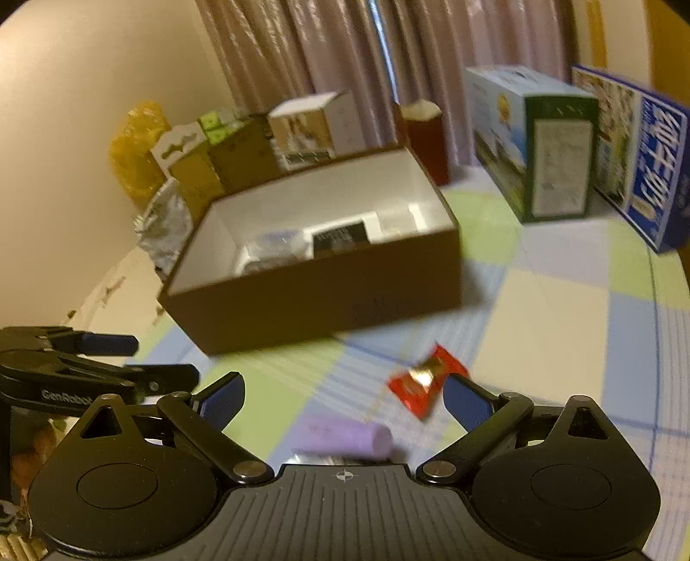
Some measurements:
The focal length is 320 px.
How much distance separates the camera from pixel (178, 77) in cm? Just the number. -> 136.9
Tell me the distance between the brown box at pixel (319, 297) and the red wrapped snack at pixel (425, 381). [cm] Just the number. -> 13.9
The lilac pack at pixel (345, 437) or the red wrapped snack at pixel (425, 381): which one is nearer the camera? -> lilac pack
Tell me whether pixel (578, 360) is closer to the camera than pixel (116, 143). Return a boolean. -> True
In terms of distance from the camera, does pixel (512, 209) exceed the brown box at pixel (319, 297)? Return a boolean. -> True
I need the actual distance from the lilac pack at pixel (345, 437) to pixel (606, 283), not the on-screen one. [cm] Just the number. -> 37.1
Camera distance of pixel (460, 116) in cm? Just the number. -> 120.0
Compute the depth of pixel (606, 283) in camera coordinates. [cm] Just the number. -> 31.6
